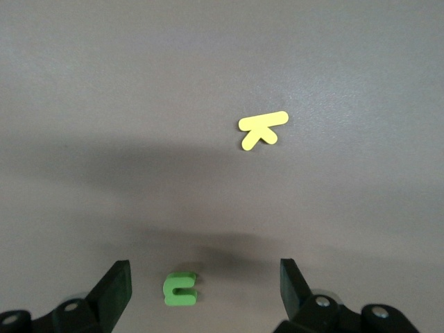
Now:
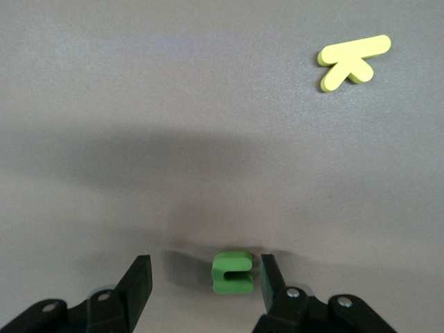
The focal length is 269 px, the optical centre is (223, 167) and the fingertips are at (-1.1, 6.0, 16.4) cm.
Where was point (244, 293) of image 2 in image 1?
[188, 305]
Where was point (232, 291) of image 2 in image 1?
[179, 304]
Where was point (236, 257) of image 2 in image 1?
[183, 276]
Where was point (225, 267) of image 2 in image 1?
[173, 284]
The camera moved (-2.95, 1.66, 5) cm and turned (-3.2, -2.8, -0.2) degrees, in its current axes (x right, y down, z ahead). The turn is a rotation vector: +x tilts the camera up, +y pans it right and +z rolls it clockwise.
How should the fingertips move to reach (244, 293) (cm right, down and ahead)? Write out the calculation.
Match in image 1: (188, 305)
Lens distortion: small
With the camera's turn undone = (188, 305) rotated by (3.2, 2.8, 0.2) degrees = (202, 286)
Disparity in x = 202 − 244 = -42 px
Pixels from centre = 202 − 223 = -21 px
Depth = (focal length × move right − pixels from centre × move ahead) / disparity = (269 × (-2.95) − (-21) × 5) / (-42) = (-793.55 − (-105)) / (-42) = -688.55 / (-42) = 16.4 cm
Right of the camera = (x − centre x) × depth / focal length = (244 − 223) × 16.4 / 269 = 1.3 cm
Down from the camera = (y − centre y) × depth / focal length = (293 − 167) × 16.4 / 269 = 7.7 cm
Offset = (right, down, depth) − fingertips = (1.3, 7.7, 16.4) − (-1.1, 6.0, 16.4) = (2.4, 1.7, 0.0) cm
Between the fingers? maybe
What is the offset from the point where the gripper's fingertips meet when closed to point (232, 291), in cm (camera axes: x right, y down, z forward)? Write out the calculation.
Match in image 1: (179, 304)
Lens distortion: small
With the camera's turn undone = (179, 304) rotated by (3.2, 2.8, 0.2) degrees = (193, 285)
Disparity in x = 193 − 232 = -39 px
Pixels from centre = 193 − 223 = -30 px
Depth = (focal length × move right − pixels from centre × move ahead) / disparity = (269 × (-2.95) − (-30) × 5) / (-39) = (-793.55 − (-150)) / (-39) = -643.55 / (-39) = 16.5 cm
Right of the camera = (x − centre x) × depth / focal length = (232 − 223) × 16.5 / 269 = 0.6 cm
Down from the camera = (y − centre y) × depth / focal length = (291 − 167) × 16.5 / 269 = 7.6 cm
Offset = (right, down, depth) − fingertips = (0.6, 7.6, 16.5) − (-1.1, 6.0, 16.4) = (1.7, 1.6, 0.1) cm
Between the fingers? maybe
